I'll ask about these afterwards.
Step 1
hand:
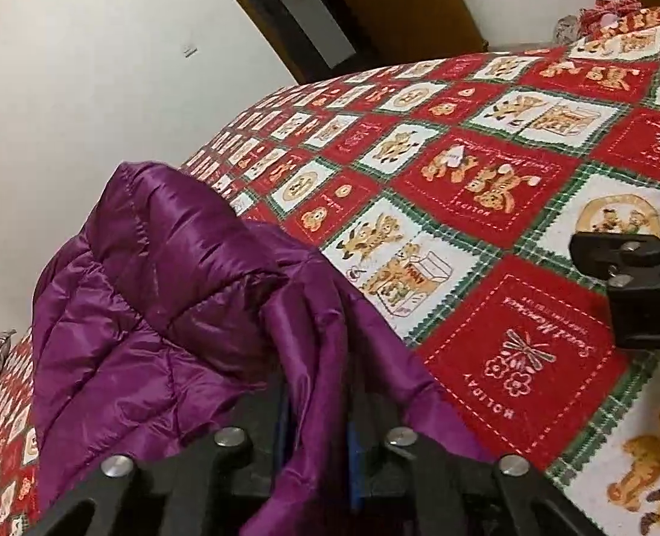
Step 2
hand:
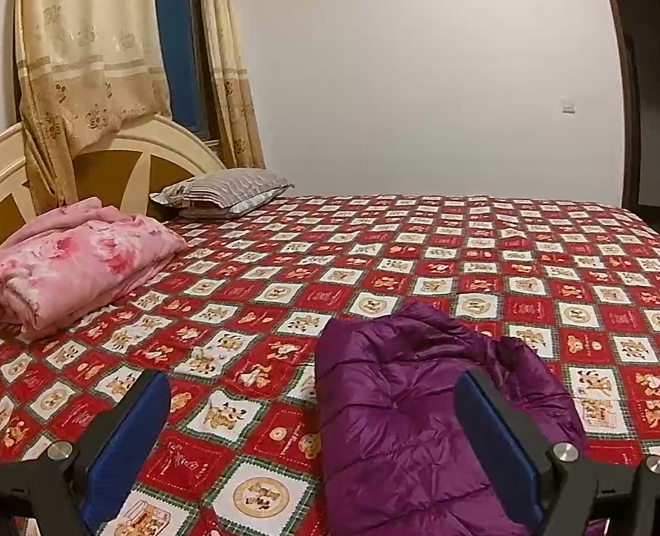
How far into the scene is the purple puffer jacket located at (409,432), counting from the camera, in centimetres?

About 29.6 centimetres

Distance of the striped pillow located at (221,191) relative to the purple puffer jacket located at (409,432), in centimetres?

About 127.4 centimetres

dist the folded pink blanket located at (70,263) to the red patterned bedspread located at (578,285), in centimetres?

About 106.8 centimetres

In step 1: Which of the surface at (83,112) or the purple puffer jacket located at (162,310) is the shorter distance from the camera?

The purple puffer jacket located at (162,310)

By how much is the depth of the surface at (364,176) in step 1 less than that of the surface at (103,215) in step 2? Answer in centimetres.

55.6 centimetres

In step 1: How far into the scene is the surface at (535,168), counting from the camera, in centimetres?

About 23.1 centimetres

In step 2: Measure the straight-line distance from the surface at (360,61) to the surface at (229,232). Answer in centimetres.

About 152.6 centimetres

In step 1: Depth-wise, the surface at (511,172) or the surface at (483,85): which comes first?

The surface at (511,172)

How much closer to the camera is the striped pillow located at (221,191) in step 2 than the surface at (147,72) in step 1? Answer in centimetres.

35.8 centimetres

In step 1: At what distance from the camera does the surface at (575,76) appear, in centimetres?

About 27.6 centimetres

